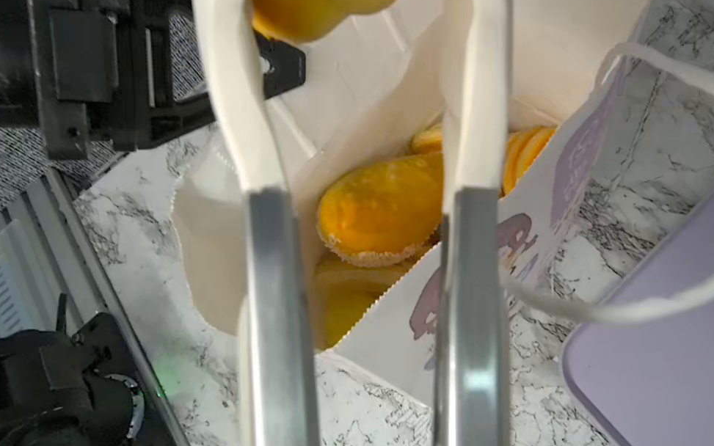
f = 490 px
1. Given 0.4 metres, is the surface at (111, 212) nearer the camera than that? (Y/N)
N
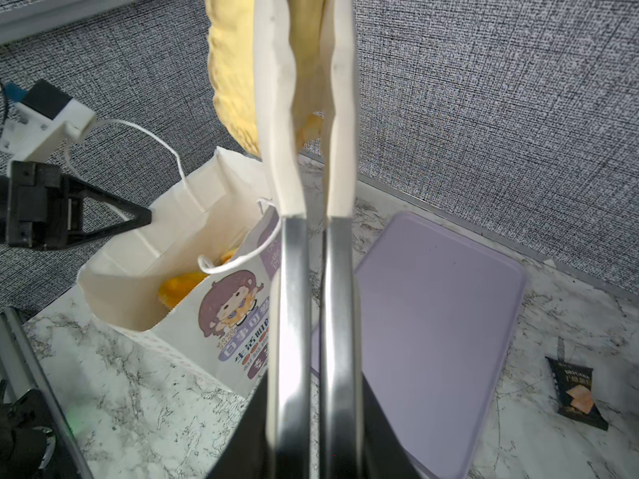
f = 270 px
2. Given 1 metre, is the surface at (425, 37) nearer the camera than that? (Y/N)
Y
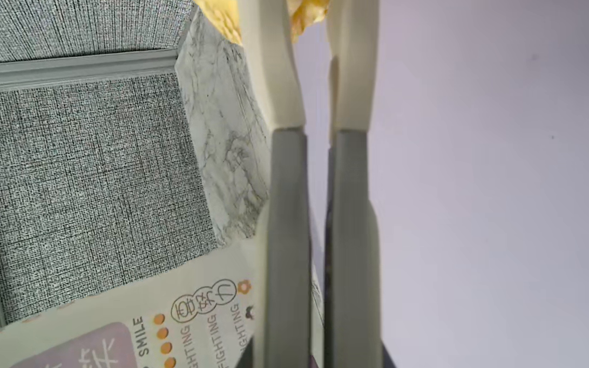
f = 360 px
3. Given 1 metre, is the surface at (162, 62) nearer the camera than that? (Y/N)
Y
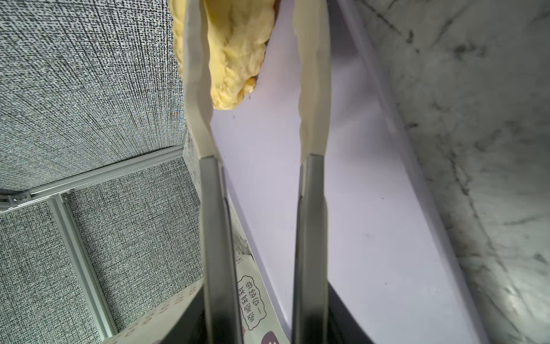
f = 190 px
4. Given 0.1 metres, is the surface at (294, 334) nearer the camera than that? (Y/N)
Y
